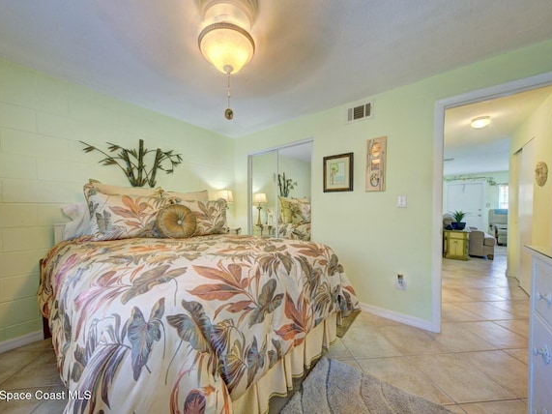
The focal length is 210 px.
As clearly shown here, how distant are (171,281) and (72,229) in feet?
5.78

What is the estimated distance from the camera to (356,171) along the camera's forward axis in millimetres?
2411

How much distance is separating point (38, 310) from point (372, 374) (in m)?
2.66

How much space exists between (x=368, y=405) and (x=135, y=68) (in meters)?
2.85

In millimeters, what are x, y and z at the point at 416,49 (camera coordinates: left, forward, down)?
(-1031, 1618, -1165)

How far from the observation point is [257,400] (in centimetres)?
97

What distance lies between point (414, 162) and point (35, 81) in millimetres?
3418

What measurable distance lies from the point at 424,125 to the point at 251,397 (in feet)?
7.98

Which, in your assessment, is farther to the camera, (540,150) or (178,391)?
(540,150)

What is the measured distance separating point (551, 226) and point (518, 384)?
163 cm

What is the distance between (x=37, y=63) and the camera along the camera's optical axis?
1641 mm

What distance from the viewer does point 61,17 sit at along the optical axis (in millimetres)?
1252

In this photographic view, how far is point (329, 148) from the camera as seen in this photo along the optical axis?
259cm

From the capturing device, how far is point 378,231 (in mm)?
2275

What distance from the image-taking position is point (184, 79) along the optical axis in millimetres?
1900

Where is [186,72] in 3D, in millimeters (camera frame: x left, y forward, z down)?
(775, 1787, -1152)

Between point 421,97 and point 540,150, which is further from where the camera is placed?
point 540,150

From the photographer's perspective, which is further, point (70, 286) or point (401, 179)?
point (401, 179)

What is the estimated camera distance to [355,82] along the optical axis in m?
2.04

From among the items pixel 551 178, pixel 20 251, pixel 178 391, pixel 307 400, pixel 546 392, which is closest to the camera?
pixel 178 391

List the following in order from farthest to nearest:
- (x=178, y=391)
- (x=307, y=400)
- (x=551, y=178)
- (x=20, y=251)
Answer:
1. (x=551, y=178)
2. (x=20, y=251)
3. (x=307, y=400)
4. (x=178, y=391)

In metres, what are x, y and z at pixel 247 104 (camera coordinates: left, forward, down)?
(0.33, 2.43, -1.17)

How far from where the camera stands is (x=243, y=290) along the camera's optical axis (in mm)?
885
